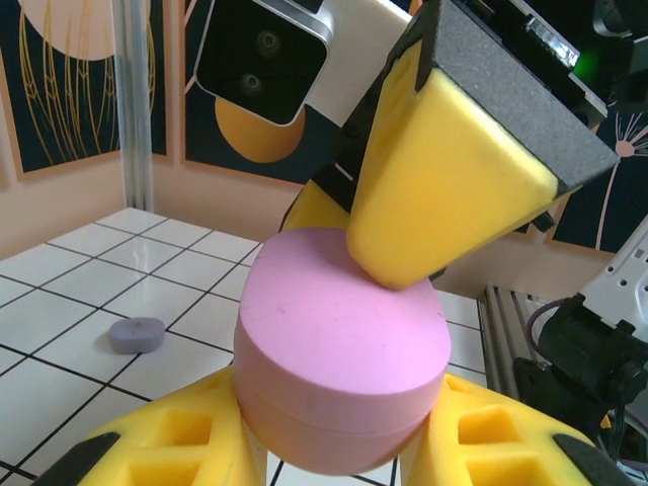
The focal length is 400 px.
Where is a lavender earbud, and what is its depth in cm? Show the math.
Position in the image: (137, 334)
Edge pixels: (136, 317), (136, 353)
Apparent size = 353 - 317 = 36 px
Physical size ≈ 4.2 cm
Depth = focal length × physical size / apparent size = 400 × 4.2 / 36 = 46.7 cm
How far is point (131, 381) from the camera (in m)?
0.421
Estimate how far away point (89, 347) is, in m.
0.454
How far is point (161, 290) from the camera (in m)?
0.576
